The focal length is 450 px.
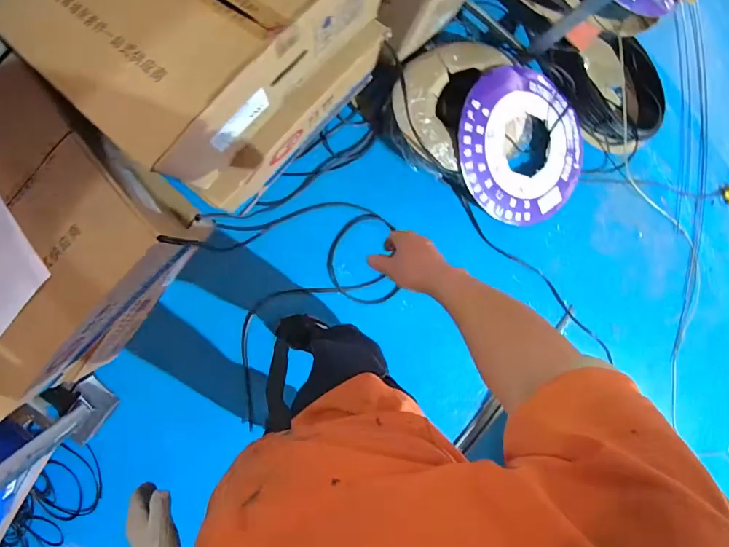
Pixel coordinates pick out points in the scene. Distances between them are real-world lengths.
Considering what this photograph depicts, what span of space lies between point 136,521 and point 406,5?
3.714 ft

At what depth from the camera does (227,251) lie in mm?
1193

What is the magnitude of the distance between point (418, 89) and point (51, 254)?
1.002 meters

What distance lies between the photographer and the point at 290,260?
1.220 m

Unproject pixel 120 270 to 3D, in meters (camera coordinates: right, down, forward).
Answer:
(-0.389, -0.010, 0.641)

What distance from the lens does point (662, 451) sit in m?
0.187

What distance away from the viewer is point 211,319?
1.204 metres

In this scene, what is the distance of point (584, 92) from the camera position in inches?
49.49

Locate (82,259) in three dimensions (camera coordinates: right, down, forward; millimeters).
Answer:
(-461, -31, 630)

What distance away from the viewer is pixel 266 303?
1.216m

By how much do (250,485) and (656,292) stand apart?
1.615 metres

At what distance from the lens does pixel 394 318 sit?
1.296 meters

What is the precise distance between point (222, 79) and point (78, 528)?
1.484 metres

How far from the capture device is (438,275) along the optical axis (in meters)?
0.526

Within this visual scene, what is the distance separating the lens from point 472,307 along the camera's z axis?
0.471 m

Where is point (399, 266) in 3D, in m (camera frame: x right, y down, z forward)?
(0.043, -0.009, 0.562)
